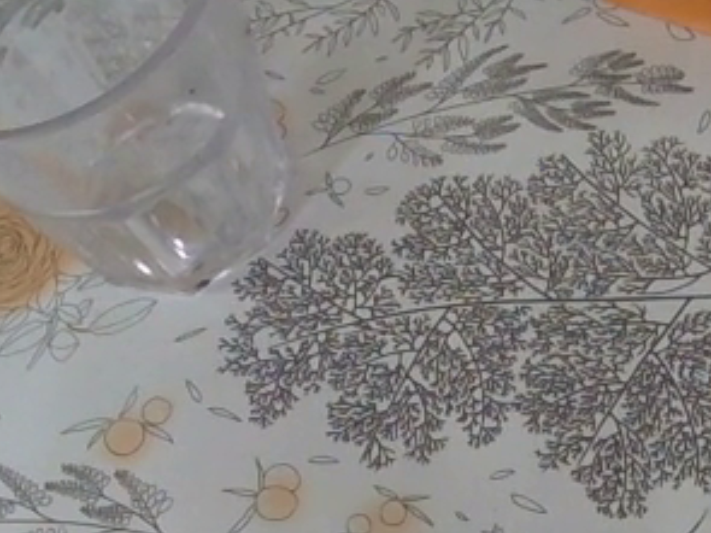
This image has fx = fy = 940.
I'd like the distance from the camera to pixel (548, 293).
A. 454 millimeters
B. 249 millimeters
B
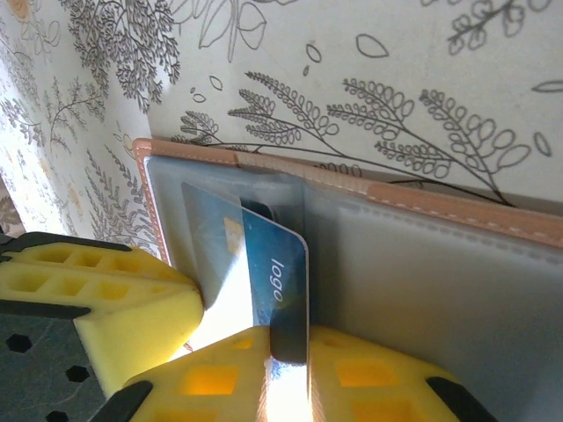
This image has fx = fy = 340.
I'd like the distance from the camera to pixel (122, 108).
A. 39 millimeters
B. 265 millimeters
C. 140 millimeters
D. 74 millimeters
C
